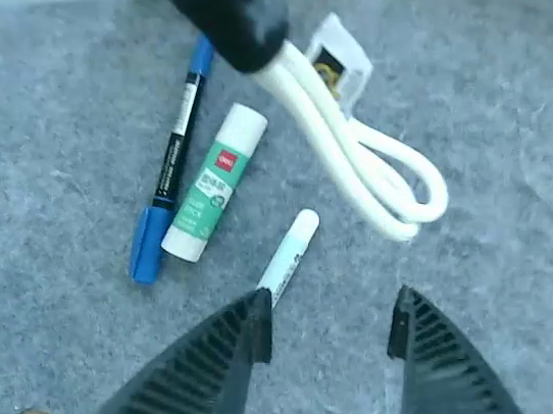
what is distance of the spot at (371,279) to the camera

21.6 cm.

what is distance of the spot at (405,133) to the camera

22.5 cm.

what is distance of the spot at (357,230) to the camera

22.2 cm.

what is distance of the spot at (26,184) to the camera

28.7 cm.

